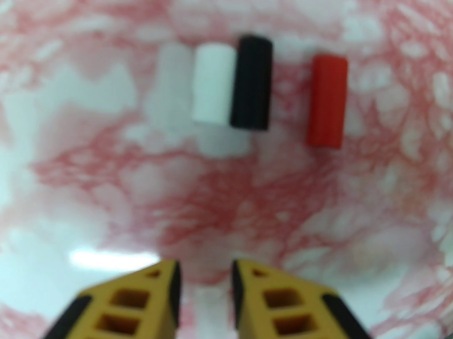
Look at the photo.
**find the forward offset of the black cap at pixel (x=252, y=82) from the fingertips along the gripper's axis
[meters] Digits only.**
0.044

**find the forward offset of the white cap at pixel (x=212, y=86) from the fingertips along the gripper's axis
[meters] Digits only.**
0.046

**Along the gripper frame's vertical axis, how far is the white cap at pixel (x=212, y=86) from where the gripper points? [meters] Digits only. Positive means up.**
+0.053

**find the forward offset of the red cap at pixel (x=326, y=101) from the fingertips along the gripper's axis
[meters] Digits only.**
0.040

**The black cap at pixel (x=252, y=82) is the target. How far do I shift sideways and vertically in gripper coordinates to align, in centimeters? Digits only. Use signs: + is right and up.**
[+1.5, +5.5]

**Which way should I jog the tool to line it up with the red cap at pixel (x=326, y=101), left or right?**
right

